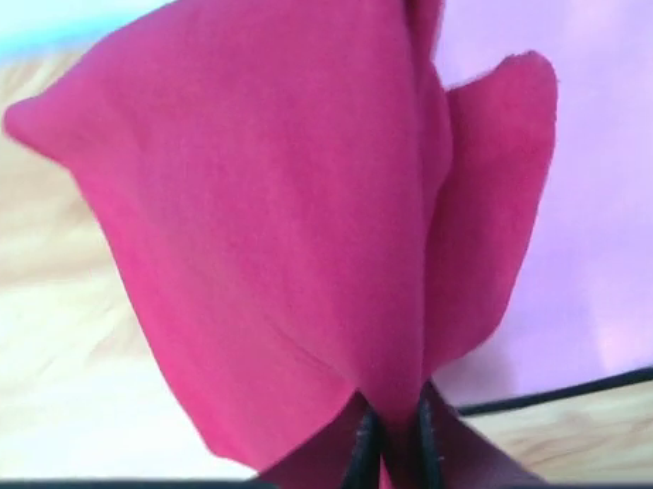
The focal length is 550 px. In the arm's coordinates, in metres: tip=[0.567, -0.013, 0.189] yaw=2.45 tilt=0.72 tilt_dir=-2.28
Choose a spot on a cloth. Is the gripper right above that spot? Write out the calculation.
Cloth: at (315, 214)
Where the gripper would land: (398, 386)
Error right in the image ≈ -0.021 m
Error up in the image ≈ 0.046 m
Image right, in the arm's axes = (cos(yaw), sin(yaw)) = (cos(2.45), sin(2.45)) = (-0.770, 0.638)
Image up, in the arm's axes = (-sin(yaw), cos(yaw)) = (-0.638, -0.770)
Move = error right * image right + error up * image up = -0.021 * (-0.770, 0.638) + 0.046 * (-0.638, -0.770) = (-0.013, -0.049) m
New position = tip + move = (0.567, -0.013) + (-0.013, -0.049) = (0.554, -0.062) m
Length of the move = sqrt((-0.013)^2 + (-0.049)^2) = 0.051 m
Lined up (within 0.02 m)? 0.051 >= 0.02, so no
